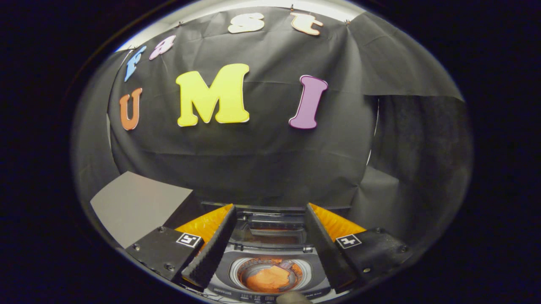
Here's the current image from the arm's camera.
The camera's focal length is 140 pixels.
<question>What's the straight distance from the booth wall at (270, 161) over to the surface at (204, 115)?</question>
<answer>405 mm</answer>
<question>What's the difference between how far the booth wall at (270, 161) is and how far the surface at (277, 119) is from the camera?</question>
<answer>92 mm</answer>
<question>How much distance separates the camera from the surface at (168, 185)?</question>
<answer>294 mm</answer>
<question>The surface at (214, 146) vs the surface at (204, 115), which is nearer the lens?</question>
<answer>the surface at (204, 115)</answer>
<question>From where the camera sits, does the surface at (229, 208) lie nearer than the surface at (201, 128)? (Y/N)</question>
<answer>Y</answer>
